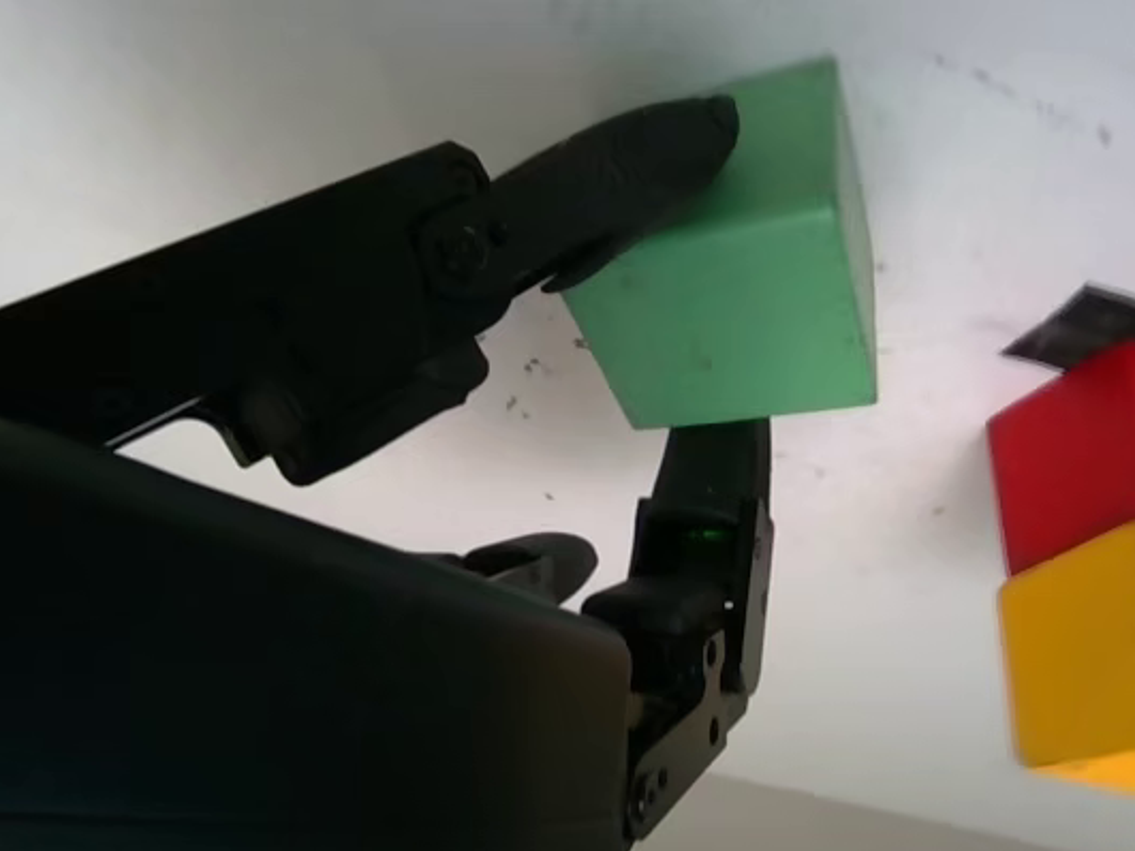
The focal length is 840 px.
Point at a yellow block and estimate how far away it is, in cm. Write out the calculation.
Location: (1112, 627)
Edges: (1112, 531), (1112, 785)
Span in the image = 785 − 531 = 254 px
Actual span ≈ 5.6 cm
Depth = focal length × actual span / span in the image = 840 × 5.6 / 254 = 18.5 cm
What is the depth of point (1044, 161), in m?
0.165
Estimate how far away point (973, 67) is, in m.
0.151
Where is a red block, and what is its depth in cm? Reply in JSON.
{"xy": [1118, 443], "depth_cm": 19.5}
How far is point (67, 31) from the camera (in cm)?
17.1
